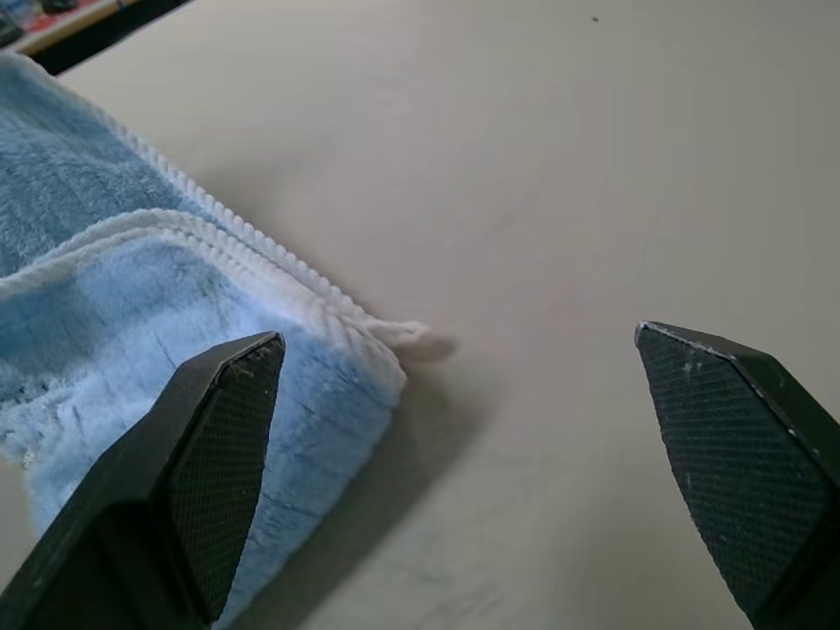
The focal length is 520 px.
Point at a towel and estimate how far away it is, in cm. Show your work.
Position in the image: (129, 272)
Edge pixels: (27, 490), (220, 203)
Size in the image = sqrt((220 - 27)^2 + (490 - 203)^2) = 346 px
Actual size ≈ 11.0 cm
Depth = focal length * actual size / size in the image = 520 * 11.0 / 346 = 16.5 cm
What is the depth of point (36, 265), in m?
0.161
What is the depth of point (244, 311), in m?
0.145
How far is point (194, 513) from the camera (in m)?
0.063
